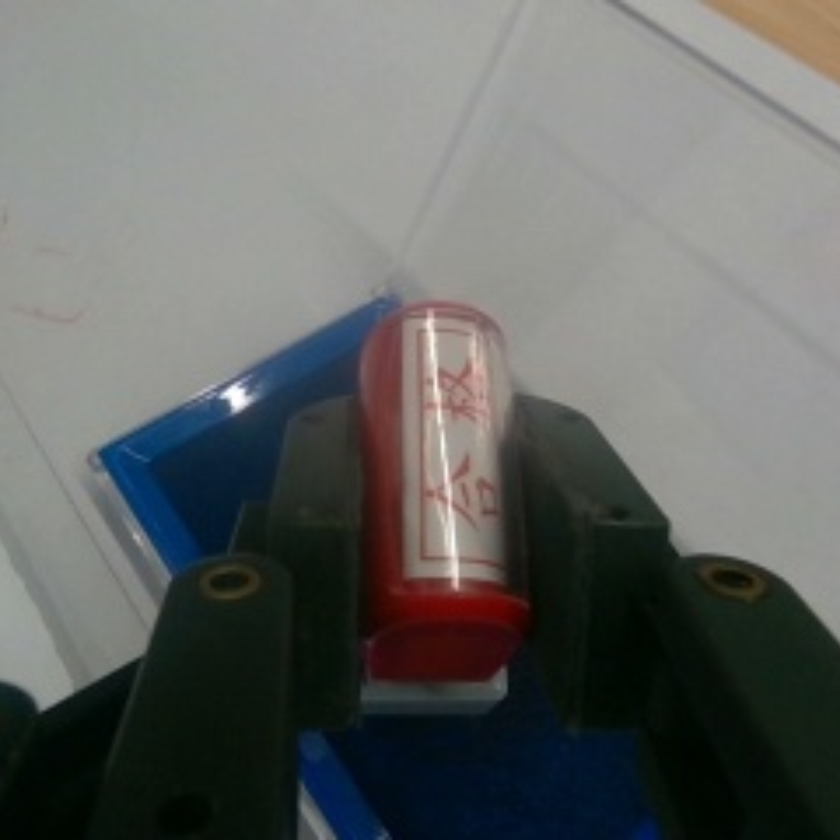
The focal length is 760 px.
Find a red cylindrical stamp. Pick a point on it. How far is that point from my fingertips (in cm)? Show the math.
Where the fingertips would meet: pixel (426, 463), depth ≈ 11.2 cm
Red cylindrical stamp: pixel (442, 547), depth ≈ 8.5 cm
Forward = object depth - fingertip depth = 8.5 - 11.2 = -2.7 cm
Right of the fingertips ≈ 0.0 cm
Down from the fingertips ≈ 0.8 cm
Total distance = √(forward² + right² + down²) = √((-2.7)² + 0.0² + 0.8²) = 2.8 cm
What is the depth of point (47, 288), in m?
0.21
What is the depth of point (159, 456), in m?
0.17
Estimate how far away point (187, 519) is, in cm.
16.3
